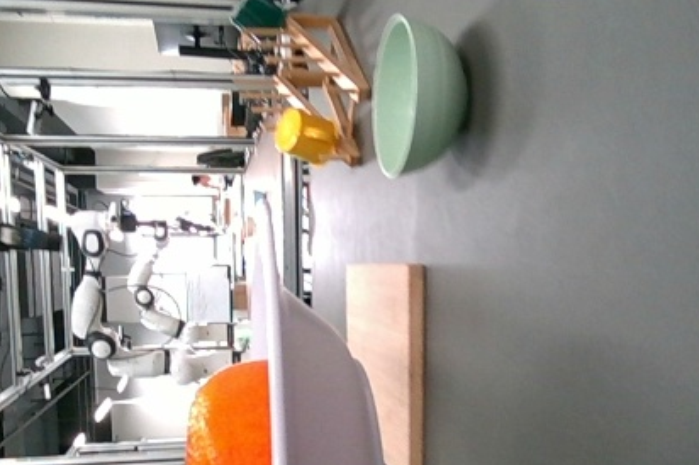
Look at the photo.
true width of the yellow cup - 6.0 cm
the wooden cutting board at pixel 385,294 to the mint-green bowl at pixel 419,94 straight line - 29.2 cm
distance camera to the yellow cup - 94.7 cm
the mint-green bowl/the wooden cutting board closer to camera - The mint-green bowl
